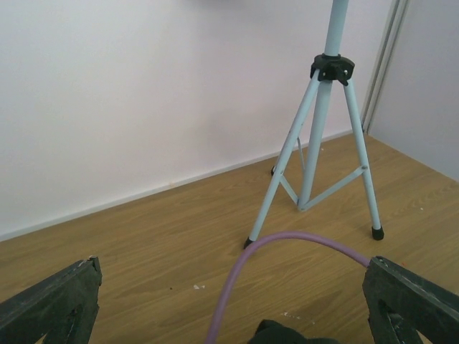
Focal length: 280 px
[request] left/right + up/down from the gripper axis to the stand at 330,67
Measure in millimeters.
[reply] right: 135, then up: 41
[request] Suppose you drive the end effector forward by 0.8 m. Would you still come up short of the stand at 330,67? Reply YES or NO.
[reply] NO
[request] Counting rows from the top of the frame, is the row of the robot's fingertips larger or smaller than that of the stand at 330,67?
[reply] larger
